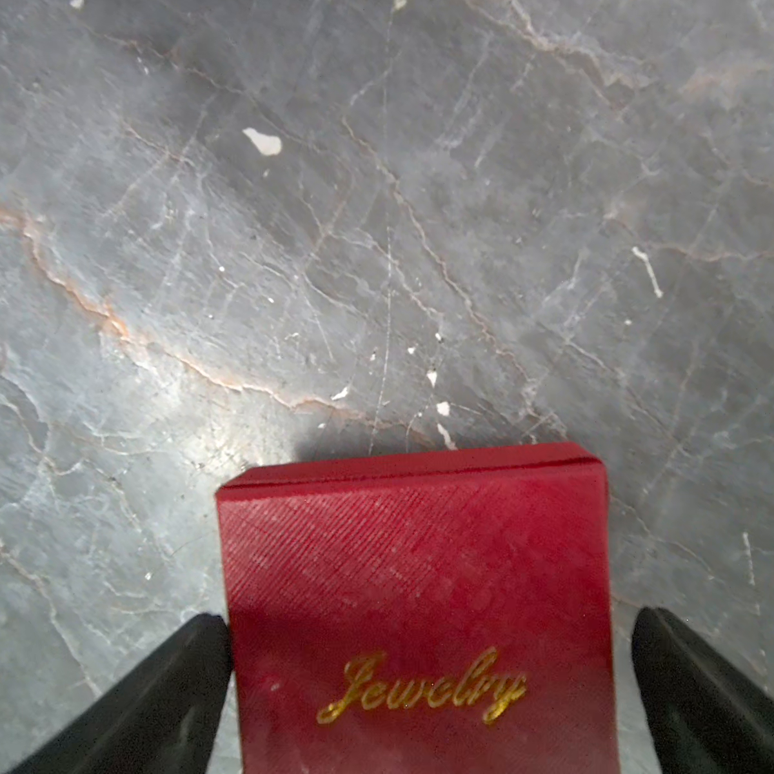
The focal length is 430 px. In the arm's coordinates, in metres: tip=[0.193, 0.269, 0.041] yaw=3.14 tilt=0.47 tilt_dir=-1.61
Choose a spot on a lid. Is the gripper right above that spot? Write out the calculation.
Lid: at (413, 538)
Going straight down, the gripper lands at: (434, 632)
Error right in the image: about -0.005 m
Error up in the image: about 0.020 m
Image right, in the arm's axes = (cos(yaw), sin(yaw)) = (cos(3.14), sin(3.14)) = (-1.000, 0.002)
Image up, in the arm's axes = (-sin(yaw), cos(yaw)) = (-0.002, -1.000)
Move = error right * image right + error up * image up = -0.005 * (-1.000, 0.002) + 0.020 * (-0.002, -1.000) = (0.005, -0.020) m
Goal = tip + move = (0.193, 0.269) + (0.005, -0.020) = (0.198, 0.249) m
Length of the move = sqrt(0.005^2 + (-0.020)^2) = 0.021 m
Lined up (within 0.02 m)? 0.021 >= 0.02, so no
